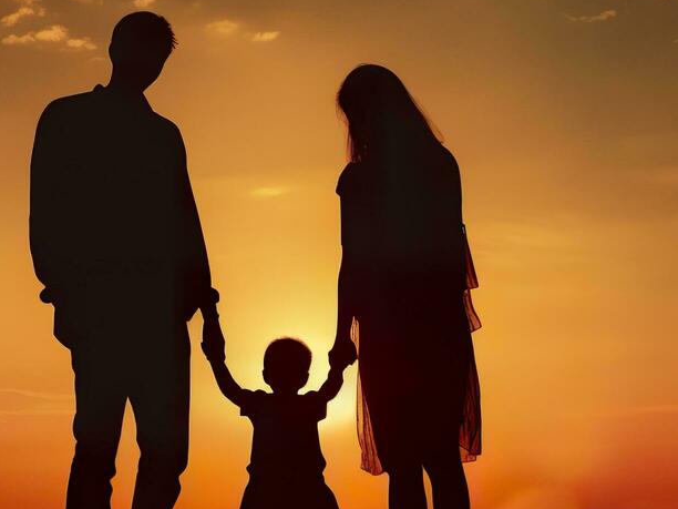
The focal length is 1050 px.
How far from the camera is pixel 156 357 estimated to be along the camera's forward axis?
18.5ft

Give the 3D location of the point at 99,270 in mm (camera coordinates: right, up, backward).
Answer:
(-1310, -85, -5656)

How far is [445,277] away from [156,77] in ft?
6.69

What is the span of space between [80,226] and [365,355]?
70.7 inches

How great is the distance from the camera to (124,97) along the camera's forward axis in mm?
5958

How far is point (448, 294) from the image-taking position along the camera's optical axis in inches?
242

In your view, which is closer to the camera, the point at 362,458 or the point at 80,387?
the point at 80,387

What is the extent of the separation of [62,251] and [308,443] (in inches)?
77.8

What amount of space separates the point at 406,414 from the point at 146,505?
153cm

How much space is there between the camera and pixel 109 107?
587 centimetres

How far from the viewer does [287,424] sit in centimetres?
651

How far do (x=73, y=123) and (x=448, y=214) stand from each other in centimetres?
219

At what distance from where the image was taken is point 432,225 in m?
6.16

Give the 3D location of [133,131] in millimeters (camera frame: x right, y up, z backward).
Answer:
(-1149, 681, -5864)

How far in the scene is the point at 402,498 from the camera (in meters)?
5.93

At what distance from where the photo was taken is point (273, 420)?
650 cm

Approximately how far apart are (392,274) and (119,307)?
62.4 inches

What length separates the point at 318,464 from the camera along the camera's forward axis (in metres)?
6.52

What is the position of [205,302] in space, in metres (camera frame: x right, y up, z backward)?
(-0.80, -0.29, -6.20)
